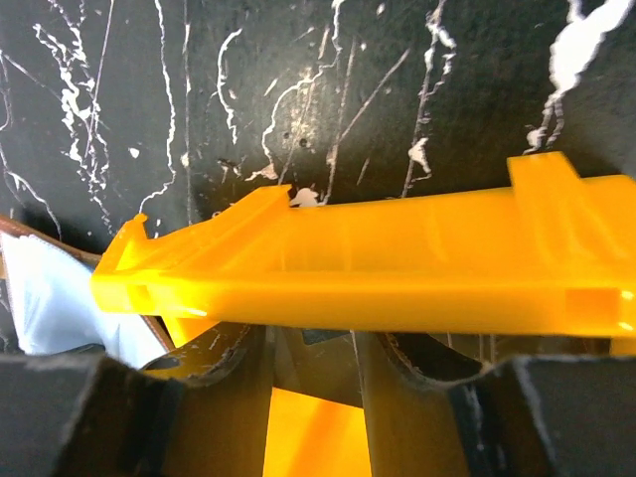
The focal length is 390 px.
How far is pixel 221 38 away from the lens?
0.14m

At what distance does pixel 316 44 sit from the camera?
0.418 ft

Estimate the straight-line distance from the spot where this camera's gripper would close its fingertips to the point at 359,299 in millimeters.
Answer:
79

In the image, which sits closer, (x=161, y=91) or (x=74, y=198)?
(x=161, y=91)

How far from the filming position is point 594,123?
112 millimetres

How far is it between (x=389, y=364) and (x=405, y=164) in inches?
3.08

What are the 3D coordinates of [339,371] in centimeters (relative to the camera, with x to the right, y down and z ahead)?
(0.8, 6.0, 18.2)

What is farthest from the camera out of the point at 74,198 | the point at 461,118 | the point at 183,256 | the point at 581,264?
the point at 74,198

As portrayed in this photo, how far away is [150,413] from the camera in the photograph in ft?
0.14

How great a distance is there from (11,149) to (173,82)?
11.3 cm

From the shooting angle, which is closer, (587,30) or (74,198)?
(587,30)

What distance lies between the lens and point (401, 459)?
73 mm

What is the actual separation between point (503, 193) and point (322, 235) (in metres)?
0.06

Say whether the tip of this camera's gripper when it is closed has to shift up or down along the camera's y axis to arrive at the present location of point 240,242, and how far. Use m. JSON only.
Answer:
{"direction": "up", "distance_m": 0.019}

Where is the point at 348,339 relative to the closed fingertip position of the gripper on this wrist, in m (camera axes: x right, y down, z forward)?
(0.014, 0.024, 0.025)

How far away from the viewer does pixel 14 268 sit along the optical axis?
21.3 centimetres

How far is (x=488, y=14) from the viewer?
10.9 centimetres

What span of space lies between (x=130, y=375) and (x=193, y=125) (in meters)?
0.14

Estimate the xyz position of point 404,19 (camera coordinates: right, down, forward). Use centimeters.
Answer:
(2.5, -6.7, 11.6)

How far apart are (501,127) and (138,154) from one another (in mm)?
147

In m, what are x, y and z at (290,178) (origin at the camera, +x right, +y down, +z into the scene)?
(-0.012, -0.025, 0.152)

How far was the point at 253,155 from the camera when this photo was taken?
0.15 meters

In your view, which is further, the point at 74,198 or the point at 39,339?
the point at 39,339

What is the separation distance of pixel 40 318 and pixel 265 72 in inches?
7.71

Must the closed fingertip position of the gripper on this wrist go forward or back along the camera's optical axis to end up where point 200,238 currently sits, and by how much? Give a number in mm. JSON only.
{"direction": "back", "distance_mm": 36}

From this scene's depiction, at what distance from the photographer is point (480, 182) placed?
5.09 inches

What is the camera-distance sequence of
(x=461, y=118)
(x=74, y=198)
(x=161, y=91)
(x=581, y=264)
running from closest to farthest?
(x=581, y=264) → (x=461, y=118) → (x=161, y=91) → (x=74, y=198)
